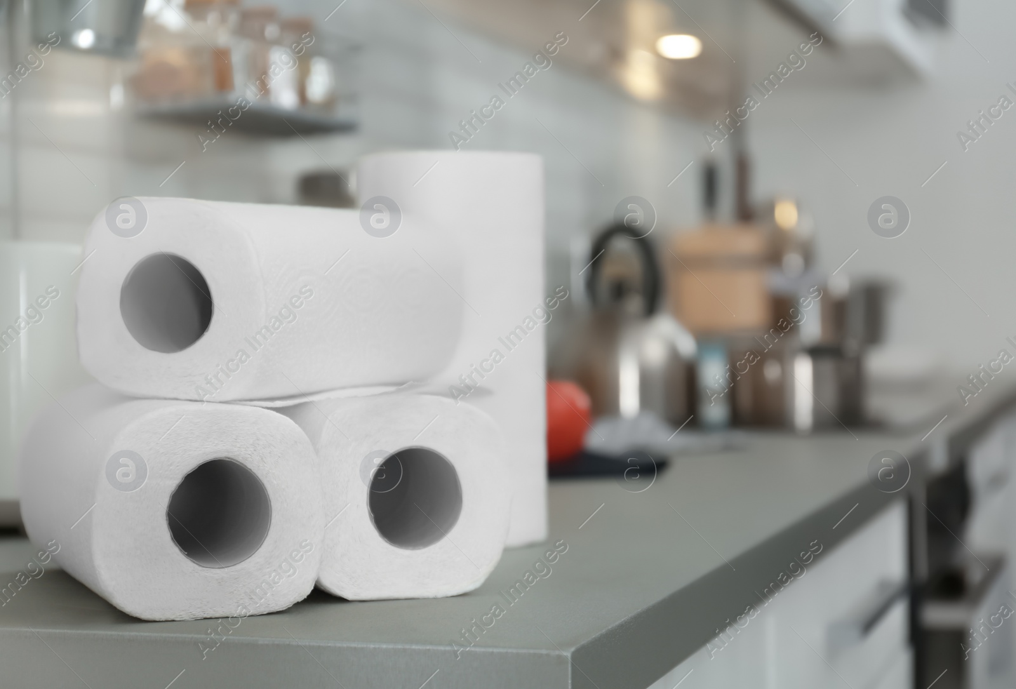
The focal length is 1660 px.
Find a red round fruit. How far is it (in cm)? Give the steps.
Location: (566, 419)
Edges: (562, 460), (568, 380)
Size in the image = sqrt((568 - 562)**2 + (460 - 380)**2) = 80 px
Real size ~ 7.0 cm
Distance = focal length * real size / size in the image = 1660 * 7.0 / 80 = 145.2 cm
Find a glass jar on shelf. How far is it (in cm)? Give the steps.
Location: (257, 51)
Edges: (256, 100), (258, 7)
Size in the image = sqrt((258 - 256)**2 + (100 - 7)**2) = 93 px
Real size ~ 7.4 cm
Distance = focal length * real size / size in the image = 1660 * 7.4 / 93 = 132.1 cm
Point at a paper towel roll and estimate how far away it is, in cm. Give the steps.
Location: (491, 294)
Edges: (451, 150), (546, 535)
Size in the image = sqrt((546 - 451)**2 + (535 - 150)**2) = 397 px
Real size ~ 25.8 cm
Distance = focal length * real size / size in the image = 1660 * 25.8 / 397 = 107.9 cm
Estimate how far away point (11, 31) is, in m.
1.211
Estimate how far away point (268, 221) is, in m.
0.925
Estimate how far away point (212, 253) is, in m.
0.914
